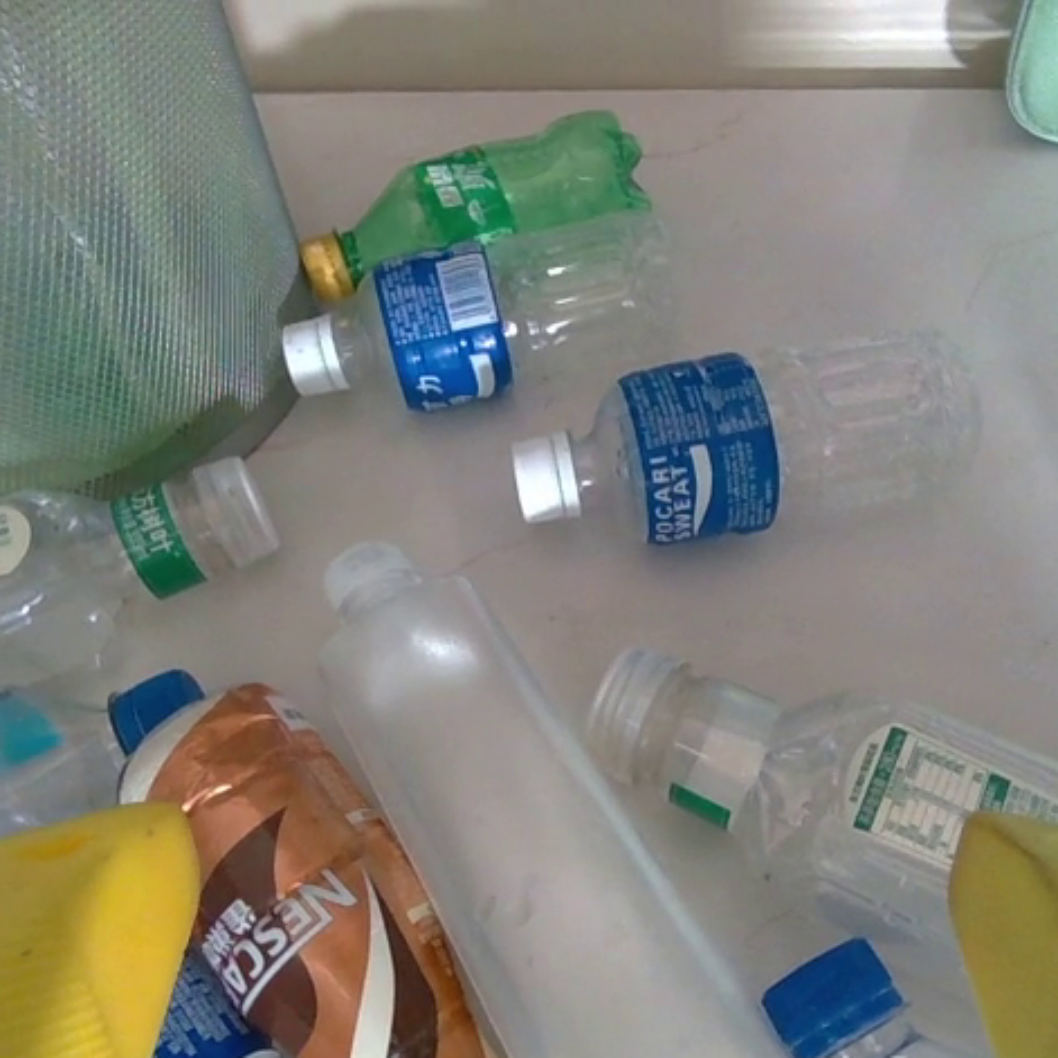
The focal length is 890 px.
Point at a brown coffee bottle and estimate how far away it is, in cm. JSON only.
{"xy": [288, 899], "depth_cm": 22.2}
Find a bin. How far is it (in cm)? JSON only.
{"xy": [55, 223], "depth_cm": 26.6}
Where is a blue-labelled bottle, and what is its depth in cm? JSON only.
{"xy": [749, 439], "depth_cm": 29.3}
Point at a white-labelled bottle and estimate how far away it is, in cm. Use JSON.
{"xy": [883, 789], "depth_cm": 22.4}
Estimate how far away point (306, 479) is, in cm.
37.4
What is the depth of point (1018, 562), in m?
0.321
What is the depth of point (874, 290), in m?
0.405
